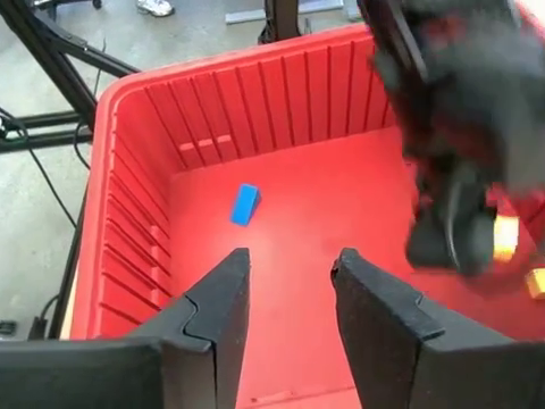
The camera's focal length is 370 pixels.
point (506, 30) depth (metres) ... 0.240
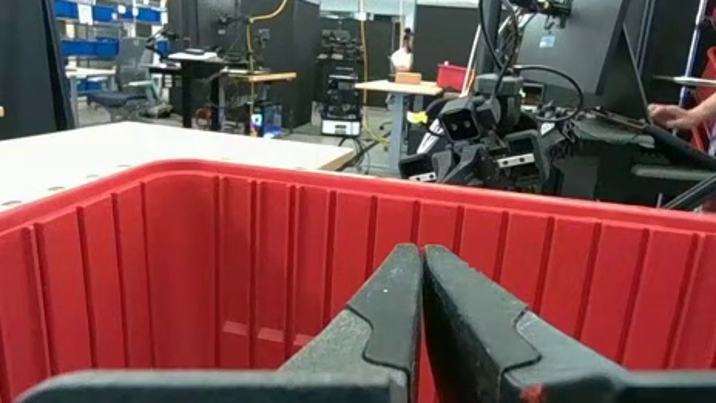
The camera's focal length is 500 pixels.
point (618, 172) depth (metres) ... 1.291
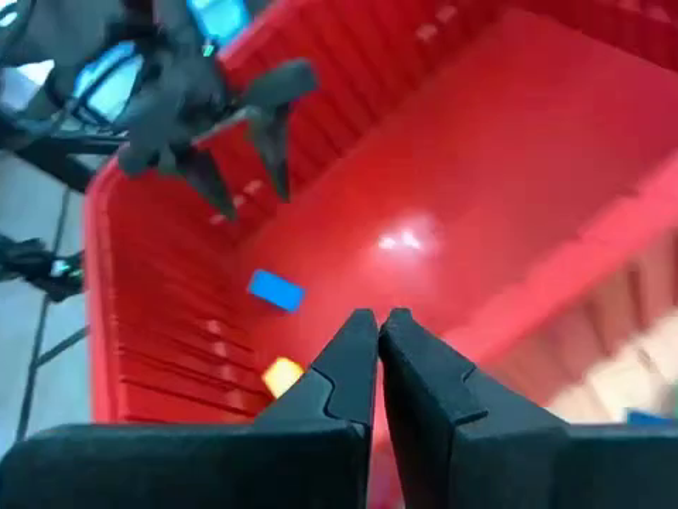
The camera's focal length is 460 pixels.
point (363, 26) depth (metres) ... 0.515
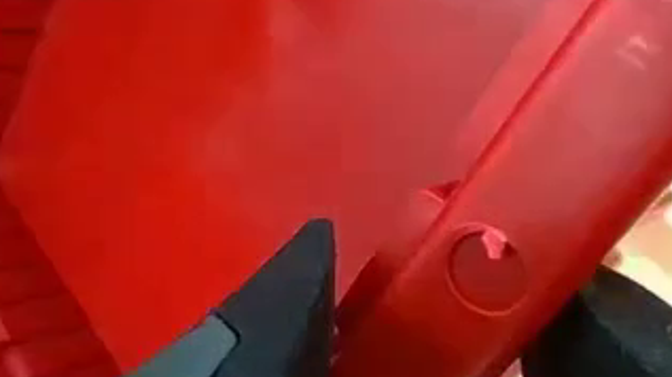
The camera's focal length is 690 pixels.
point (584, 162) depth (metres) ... 0.076
